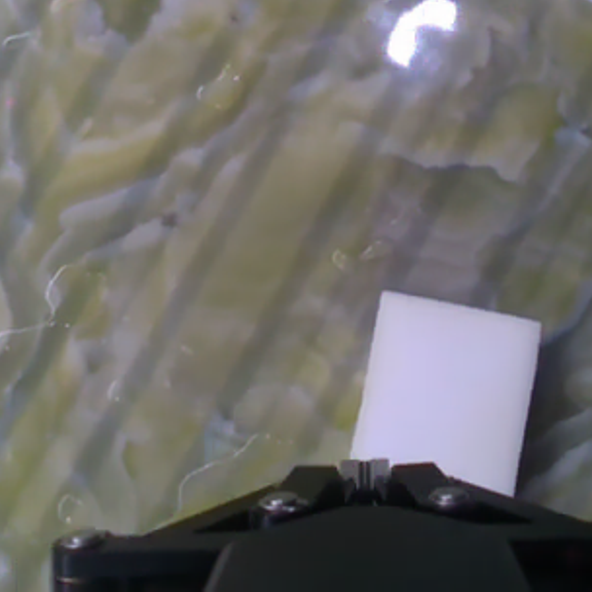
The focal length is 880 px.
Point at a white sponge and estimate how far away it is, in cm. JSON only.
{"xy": [450, 367], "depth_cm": 37.2}
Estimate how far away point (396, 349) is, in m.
0.37
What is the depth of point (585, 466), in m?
0.40
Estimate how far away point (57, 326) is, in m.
0.39
